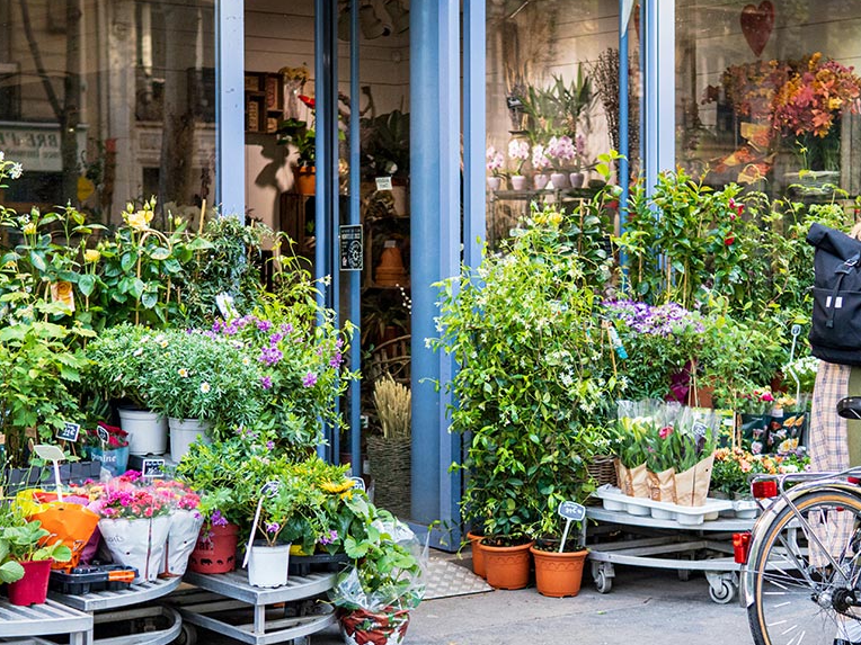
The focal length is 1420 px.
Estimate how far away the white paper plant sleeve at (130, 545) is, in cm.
517.6
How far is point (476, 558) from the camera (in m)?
7.098
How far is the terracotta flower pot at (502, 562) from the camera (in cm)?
694.1
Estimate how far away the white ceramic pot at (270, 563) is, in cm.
537.9
